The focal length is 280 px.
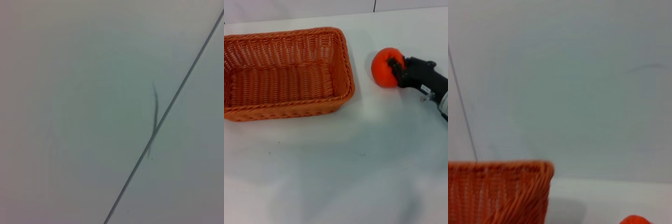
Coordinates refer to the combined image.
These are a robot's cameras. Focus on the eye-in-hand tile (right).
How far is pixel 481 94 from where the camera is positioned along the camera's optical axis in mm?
586

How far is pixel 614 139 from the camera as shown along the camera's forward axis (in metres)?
0.506

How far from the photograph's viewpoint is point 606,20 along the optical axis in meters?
0.445

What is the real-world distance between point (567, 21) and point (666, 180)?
1.050 feet

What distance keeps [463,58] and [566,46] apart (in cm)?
22.1

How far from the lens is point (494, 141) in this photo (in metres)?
0.615

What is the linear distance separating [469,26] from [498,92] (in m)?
0.134

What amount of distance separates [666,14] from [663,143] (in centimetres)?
20.5

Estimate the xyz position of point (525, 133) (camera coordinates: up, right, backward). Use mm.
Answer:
(-44, -70, -579)

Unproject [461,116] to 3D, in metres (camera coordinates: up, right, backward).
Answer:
(-0.010, -0.214, -0.625)

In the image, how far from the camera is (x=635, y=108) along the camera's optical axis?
1.556 ft

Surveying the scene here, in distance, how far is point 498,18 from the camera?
0.513m

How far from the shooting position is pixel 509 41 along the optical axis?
0.520 meters

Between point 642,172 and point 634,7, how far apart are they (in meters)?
0.279

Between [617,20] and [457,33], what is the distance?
1.018ft

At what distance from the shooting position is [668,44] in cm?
42.3

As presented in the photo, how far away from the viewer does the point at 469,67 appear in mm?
573

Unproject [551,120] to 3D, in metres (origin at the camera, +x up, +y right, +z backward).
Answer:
(-0.016, -0.016, -0.545)
